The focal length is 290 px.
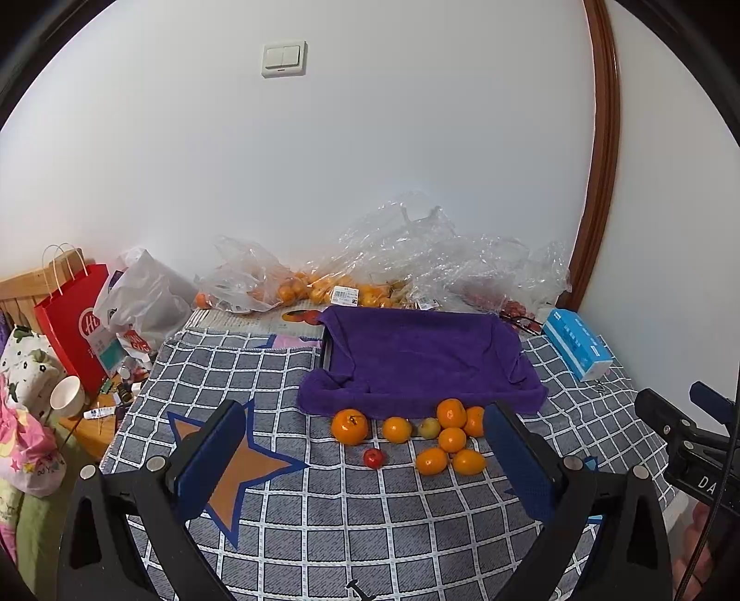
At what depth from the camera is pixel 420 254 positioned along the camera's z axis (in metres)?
0.548

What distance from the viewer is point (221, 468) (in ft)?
0.260

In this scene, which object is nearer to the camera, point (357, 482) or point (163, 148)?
point (357, 482)

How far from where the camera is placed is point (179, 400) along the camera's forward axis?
33.3 centimetres

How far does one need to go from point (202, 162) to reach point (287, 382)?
0.501 m

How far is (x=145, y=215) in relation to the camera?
1.670 ft

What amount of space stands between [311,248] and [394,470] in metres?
0.480

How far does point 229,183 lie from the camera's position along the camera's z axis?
1.667 ft

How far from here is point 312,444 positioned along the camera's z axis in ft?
1.025

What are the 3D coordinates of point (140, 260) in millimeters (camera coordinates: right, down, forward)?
(-459, -126, 440)

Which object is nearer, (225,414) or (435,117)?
(225,414)

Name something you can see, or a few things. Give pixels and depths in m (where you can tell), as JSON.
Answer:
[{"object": "plain white wall", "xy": [370, 153], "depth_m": 0.504}, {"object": "double light switch", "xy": [283, 58]}]

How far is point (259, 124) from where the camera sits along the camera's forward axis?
447 millimetres

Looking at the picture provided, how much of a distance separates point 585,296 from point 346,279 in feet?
2.221

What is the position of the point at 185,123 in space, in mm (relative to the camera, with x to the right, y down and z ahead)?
(-388, -429, 411)

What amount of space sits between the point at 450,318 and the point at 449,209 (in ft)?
0.823

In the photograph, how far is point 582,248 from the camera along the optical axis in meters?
0.599
